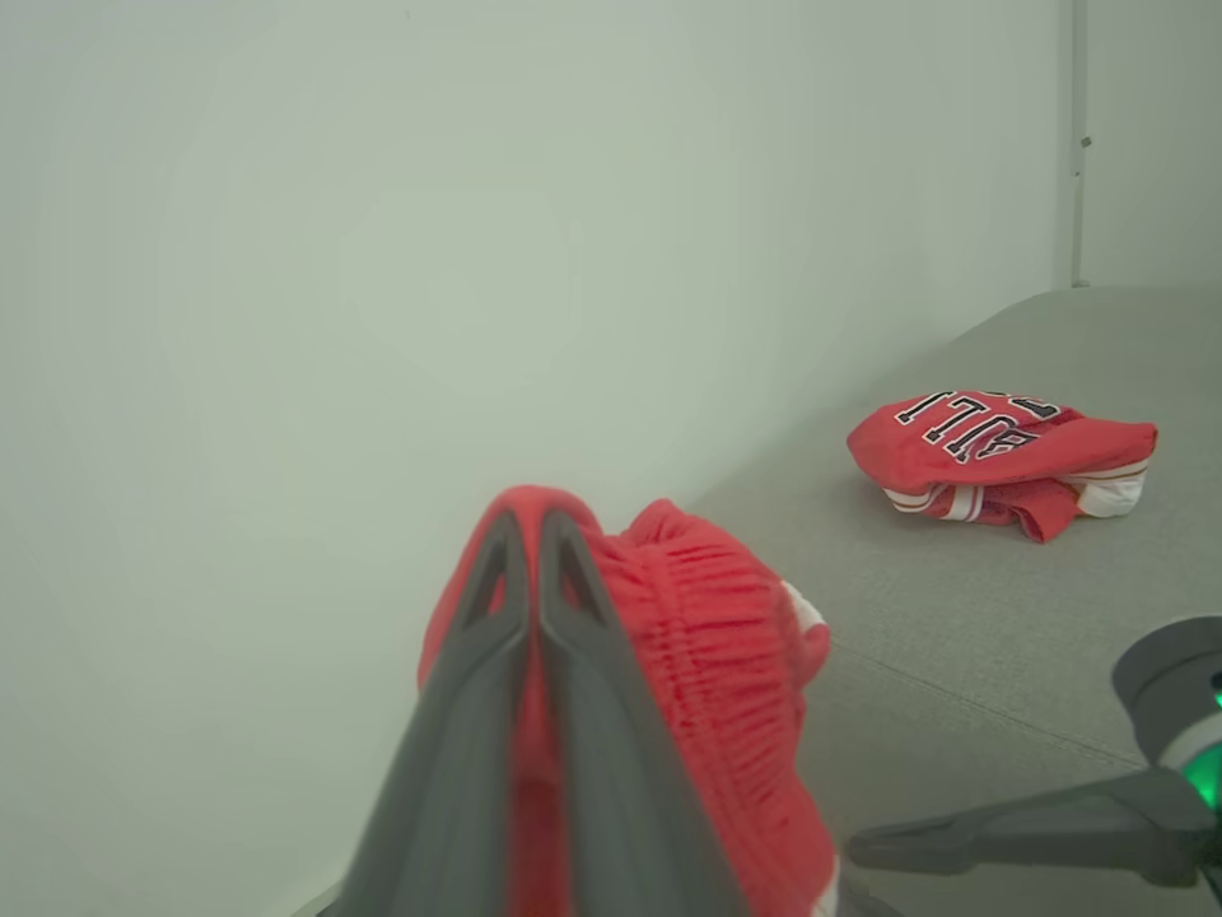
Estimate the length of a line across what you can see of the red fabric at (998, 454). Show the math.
Physical span ~ 10.8 cm
Edge pixels: (984, 522), (1011, 397)
Apparent span = sqrt((1011 - 984)**2 + (522 - 397)**2) = 128 px
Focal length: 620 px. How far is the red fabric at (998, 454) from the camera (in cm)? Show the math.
Distance from the camera = focal length * physical span / apparent span = 620 * 10.8 / 128 = 52.3 cm
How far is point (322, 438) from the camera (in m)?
0.592
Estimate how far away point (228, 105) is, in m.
0.484
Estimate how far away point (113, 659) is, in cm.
52.8
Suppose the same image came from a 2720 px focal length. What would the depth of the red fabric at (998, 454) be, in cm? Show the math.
Distance from the camera = focal length * physical span / apparent span = 2720 * 10.8 / 128 = 229.5 cm
